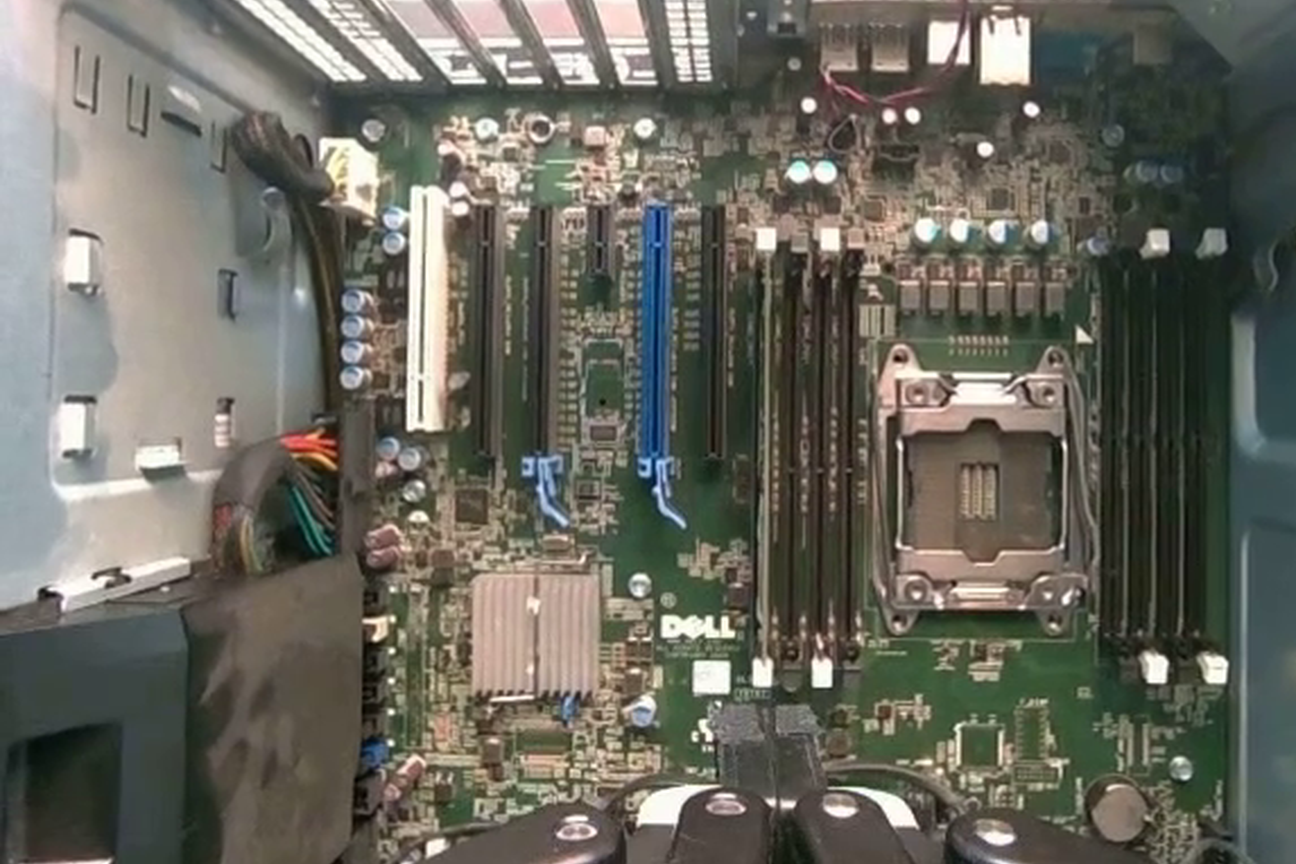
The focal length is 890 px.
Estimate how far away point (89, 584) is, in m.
0.207
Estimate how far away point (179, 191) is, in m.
0.244
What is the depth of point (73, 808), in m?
0.192
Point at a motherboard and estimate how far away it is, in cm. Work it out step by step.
Position in the image: (781, 392)
Edges: (379, 456), (1222, 450)
Apparent size = sqrt((1222 - 379)^2 + (456 - 450)^2) = 843 px
Real size ≈ 30.6 cm
Depth = focal length * real size / apparent size = 890 * 30.6 / 843 = 32.3 cm
